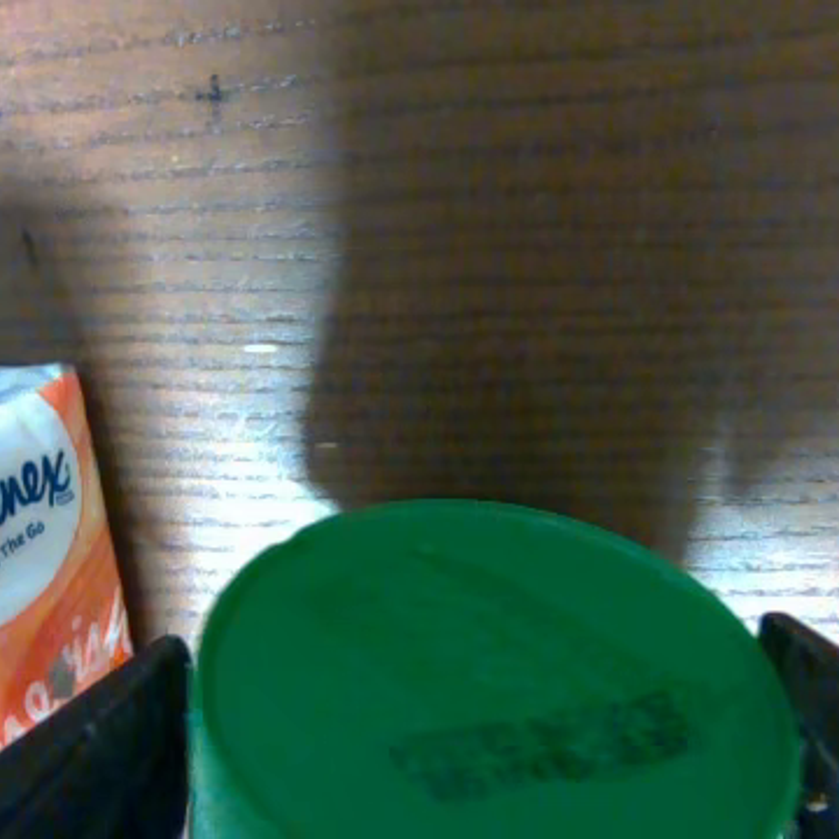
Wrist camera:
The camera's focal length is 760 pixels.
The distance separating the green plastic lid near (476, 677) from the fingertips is 23 millimeters.
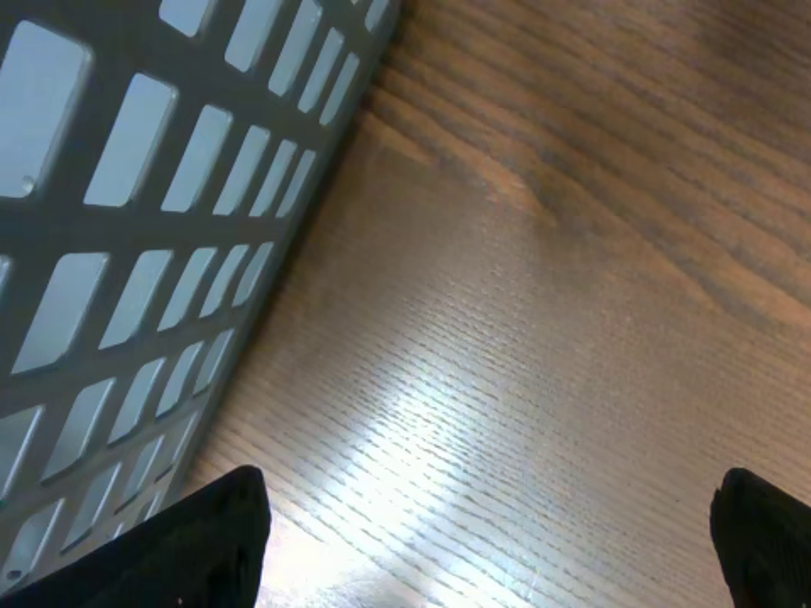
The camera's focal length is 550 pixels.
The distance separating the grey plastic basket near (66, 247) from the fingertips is 88 millimeters.
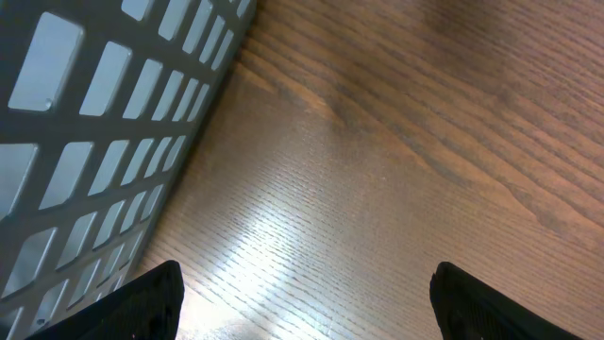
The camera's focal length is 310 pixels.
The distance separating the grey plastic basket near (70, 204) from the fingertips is 93 millimeters.
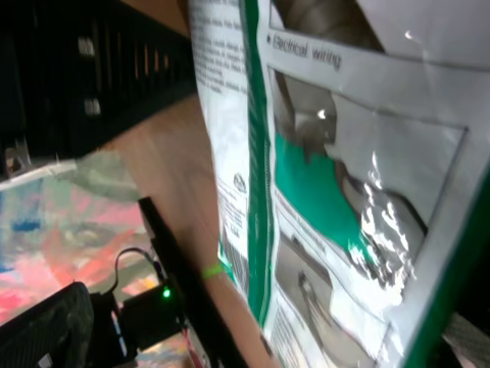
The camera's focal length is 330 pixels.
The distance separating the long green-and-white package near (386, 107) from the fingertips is 66 millimeters.
